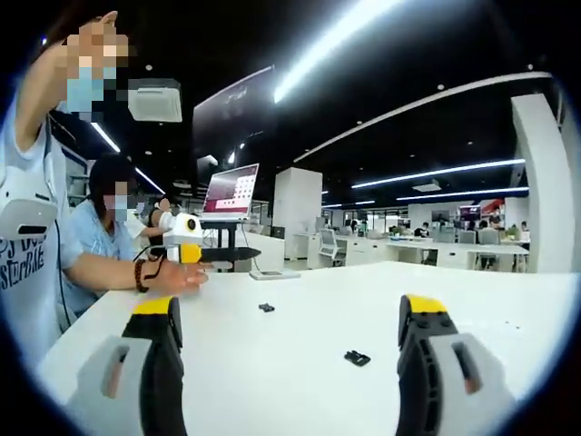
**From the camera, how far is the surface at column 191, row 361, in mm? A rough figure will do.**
152

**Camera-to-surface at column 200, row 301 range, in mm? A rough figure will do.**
328

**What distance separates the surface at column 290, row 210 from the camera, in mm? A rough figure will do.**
4713

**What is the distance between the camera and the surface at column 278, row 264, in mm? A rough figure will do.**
2169

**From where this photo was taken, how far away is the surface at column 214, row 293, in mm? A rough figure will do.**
384

